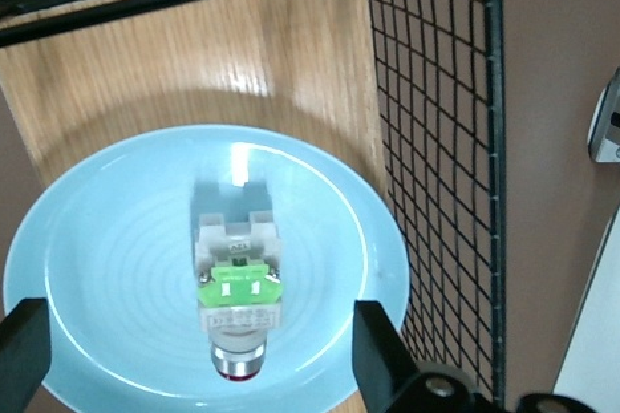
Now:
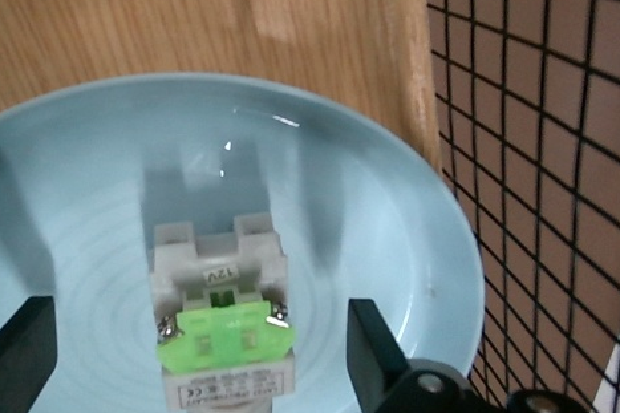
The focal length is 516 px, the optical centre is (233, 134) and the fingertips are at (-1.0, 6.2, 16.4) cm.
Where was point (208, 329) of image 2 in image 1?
[230, 279]
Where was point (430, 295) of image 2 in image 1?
[378, 276]
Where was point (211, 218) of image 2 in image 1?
[234, 213]
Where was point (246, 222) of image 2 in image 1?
[256, 216]
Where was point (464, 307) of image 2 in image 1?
[398, 283]
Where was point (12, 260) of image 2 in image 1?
[104, 233]
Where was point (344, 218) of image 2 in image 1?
[320, 218]
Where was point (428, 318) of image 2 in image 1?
[377, 290]
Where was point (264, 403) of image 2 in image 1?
[262, 334]
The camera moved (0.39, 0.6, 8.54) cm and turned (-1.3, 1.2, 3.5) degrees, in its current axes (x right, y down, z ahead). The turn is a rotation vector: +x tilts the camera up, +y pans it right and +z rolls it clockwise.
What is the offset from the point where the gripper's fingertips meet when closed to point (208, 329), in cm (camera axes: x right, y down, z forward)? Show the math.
In image 1: (230, 279)
Lens distortion: small
With the camera's turn undone = (230, 279) rotated by (1.3, -1.2, -3.5) degrees = (228, 267)
Shift in y = 267 - 329 = -62 px
Pixels from centre = 267 - 134 = 133 px
Depth = (focal length · move down - pixels from centre · move ahead) / shift = (516 · 0.6 - 133 · 8.54) / (-62) = (309.6 - 1135.82) / (-62) = -826.22 / (-62) = 13.3 cm
Right of the camera = (x - centre x) · depth / focal length = (208 - 233) · 13.3 / 516 = -0.6 cm
Down from the camera = (y - centre y) · depth / focal length = (329 - 134) · 13.3 / 516 = 5.0 cm
From the fingertips = (right, down, depth) - fingertips = (-0.6, 5.0, 13.3) - (-1.0, 6.2, 16.4) = (0.4, -1.2, -3.1) cm
Between the fingers? maybe
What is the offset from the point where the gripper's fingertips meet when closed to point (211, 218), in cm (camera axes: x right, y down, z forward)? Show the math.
In image 1: (234, 213)
Lens distortion: small
With the camera's turn undone = (234, 213) rotated by (1.3, -1.2, -3.5) degrees = (228, 201)
Shift in x = 228 - 211 = 17 px
Pixels from centre = 228 - 233 = -5 px
Depth = (focal length · move right - pixels from centre · move ahead) / shift = (516 · 0.39 - (-5) · 8.54) / 17 = (201.24 - (-42.7)) / 17 = 243.94 / 17 = 14.3 cm
Right of the camera = (x - centre x) · depth / focal length = (211 - 233) · 14.3 / 516 = -0.6 cm
Down from the camera = (y - centre y) · depth / focal length = (218 - 134) · 14.3 / 516 = 2.3 cm
From the fingertips = (right, down, depth) - fingertips = (-0.6, 2.3, 14.3) - (-1.0, 6.2, 16.4) = (0.4, -3.9, -2.1) cm
Between the fingers? no
